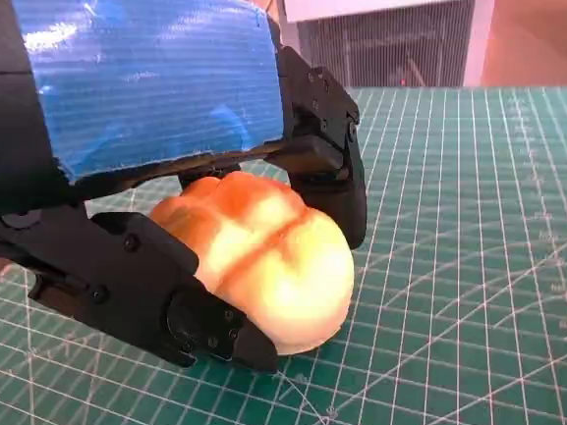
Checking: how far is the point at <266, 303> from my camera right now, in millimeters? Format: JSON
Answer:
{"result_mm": 106}
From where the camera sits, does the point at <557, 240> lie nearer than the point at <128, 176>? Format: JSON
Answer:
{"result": false}
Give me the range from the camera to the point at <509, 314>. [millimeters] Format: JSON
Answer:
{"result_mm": 147}
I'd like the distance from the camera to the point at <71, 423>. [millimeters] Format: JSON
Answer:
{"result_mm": 135}
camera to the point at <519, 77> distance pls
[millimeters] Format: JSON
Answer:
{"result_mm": 2038}
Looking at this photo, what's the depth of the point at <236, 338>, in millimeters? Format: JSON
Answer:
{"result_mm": 100}
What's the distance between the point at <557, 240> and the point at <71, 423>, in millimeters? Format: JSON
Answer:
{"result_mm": 212}
